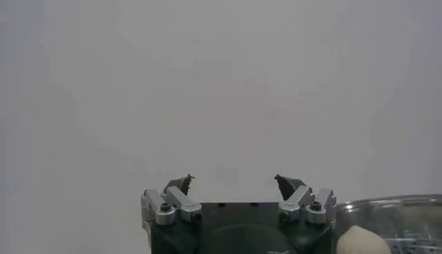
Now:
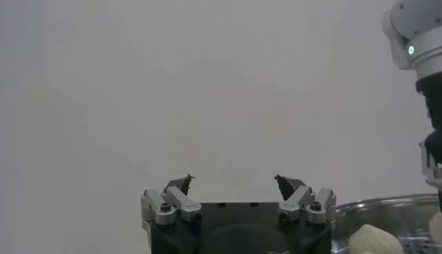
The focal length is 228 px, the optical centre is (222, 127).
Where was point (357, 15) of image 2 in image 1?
[351, 16]
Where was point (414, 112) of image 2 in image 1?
[405, 114]
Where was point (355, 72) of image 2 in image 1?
[348, 73]
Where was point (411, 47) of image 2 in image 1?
moved
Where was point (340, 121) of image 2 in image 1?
[332, 122]
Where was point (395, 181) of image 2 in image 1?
[386, 182]
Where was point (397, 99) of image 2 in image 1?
[389, 101]
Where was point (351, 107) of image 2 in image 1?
[343, 108]
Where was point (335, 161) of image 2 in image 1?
[327, 161]
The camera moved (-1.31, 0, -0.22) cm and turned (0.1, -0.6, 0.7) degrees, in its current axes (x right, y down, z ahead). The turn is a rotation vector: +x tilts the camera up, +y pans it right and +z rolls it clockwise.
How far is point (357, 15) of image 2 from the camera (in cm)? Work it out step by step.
In image 1: (351, 16)
Lens distortion: small
Corrected for the turn = (351, 16) rotated by (-0.1, 0.6, -0.7) degrees = (353, 14)
Shift in x = 353 − 357 = -4 px, too small to triangulate
Estimated depth ≈ 61.9 cm
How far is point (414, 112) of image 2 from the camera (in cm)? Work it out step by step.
In image 1: (405, 114)
Lens distortion: small
Corrected for the turn = (405, 114) rotated by (-0.1, 0.6, -0.7) degrees = (409, 112)
Shift in x = 409 − 414 = -5 px, too small to triangulate
Estimated depth ≈ 60.3 cm
